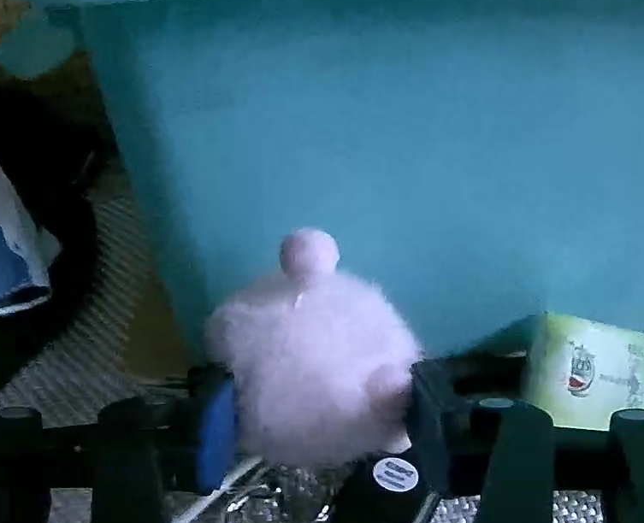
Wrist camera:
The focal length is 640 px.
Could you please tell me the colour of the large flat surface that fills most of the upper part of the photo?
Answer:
The large flat surface is teal blue.
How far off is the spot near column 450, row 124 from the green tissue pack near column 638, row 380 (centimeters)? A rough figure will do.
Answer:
Straight line: 10 centimetres.
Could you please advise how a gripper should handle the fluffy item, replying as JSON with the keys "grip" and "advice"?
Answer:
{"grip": "gentle", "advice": "Close slowly around the main body and avoid pulling on the fluff or the small round part."}
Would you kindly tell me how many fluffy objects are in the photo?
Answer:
There is one fluffy object in the photo.
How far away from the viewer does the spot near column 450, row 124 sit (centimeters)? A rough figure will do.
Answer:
Roughly 15 centimetres.
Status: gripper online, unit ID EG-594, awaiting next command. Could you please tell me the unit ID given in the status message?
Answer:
The unit ID is EG-594.
